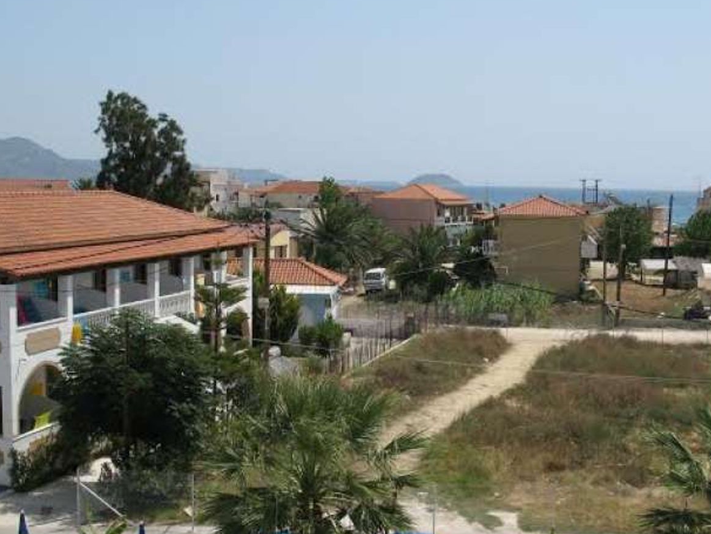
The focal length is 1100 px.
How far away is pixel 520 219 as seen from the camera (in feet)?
206

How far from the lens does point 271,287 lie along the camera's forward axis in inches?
1777

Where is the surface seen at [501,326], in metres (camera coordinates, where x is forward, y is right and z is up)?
(50.06, 6.69, -2.75)

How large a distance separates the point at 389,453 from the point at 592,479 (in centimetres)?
975

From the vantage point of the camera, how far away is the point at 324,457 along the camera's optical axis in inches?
651

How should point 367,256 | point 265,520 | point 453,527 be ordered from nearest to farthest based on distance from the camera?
point 265,520
point 453,527
point 367,256

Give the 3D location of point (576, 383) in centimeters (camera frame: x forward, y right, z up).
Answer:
(3460, 703, -371)

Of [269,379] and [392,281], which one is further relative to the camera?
[392,281]

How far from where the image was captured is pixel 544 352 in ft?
135

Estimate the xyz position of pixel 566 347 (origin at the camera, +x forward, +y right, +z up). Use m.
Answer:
(41.24, 7.97, -3.03)

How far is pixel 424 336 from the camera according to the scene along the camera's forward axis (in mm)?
44878

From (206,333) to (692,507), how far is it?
17083mm

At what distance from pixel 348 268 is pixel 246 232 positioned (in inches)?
1217

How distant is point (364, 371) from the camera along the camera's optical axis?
3689 cm

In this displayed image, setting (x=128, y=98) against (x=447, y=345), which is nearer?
(x=447, y=345)

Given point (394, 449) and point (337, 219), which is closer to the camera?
point (394, 449)

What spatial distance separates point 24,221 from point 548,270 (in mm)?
38580

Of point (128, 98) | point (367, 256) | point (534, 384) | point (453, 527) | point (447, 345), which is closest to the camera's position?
point (453, 527)

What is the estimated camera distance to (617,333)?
46.9m

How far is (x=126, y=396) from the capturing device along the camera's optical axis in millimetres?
24010

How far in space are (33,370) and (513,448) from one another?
12.0 meters

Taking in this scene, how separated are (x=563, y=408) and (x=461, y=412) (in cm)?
298

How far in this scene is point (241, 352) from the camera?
98.2 feet
